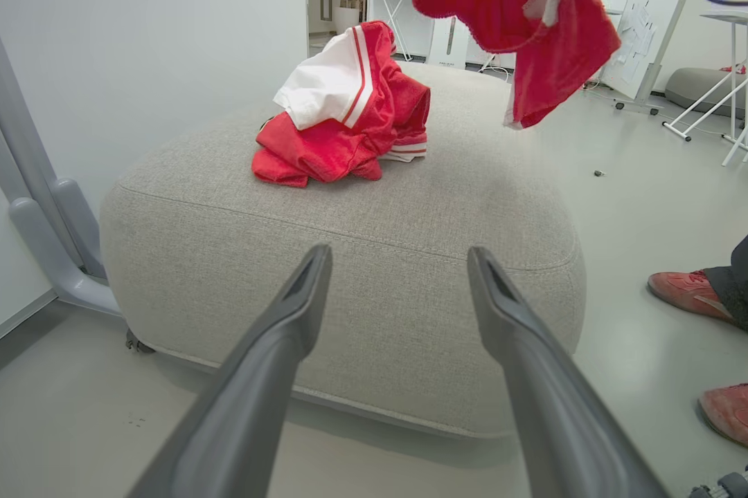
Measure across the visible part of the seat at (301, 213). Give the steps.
Physical size ≈ 49.6 cm
Edges: (130, 169), (586, 287)
Apparent size = sqrt((586 - 130)^2 + (287 - 169)^2) = 471 px
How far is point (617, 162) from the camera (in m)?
1.50
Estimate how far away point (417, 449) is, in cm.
46.3
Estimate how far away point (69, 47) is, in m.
0.49
